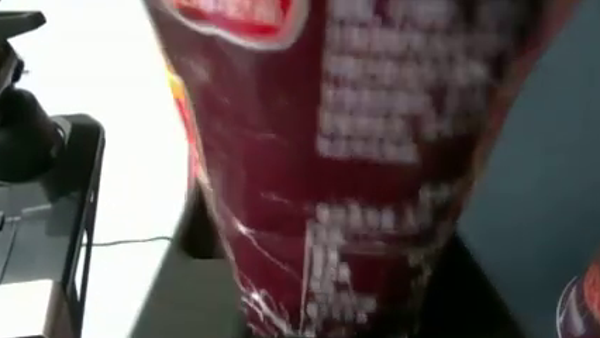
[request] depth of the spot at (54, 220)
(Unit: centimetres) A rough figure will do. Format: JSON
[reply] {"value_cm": 44}
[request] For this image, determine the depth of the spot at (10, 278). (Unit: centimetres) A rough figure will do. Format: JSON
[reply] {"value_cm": 40}
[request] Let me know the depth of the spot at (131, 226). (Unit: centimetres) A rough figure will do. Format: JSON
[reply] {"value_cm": 143}
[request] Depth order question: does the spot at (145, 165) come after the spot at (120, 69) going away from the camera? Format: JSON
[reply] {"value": false}
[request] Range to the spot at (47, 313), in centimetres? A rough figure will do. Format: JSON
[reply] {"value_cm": 38}
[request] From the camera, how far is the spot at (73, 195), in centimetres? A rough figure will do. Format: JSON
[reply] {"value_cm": 46}
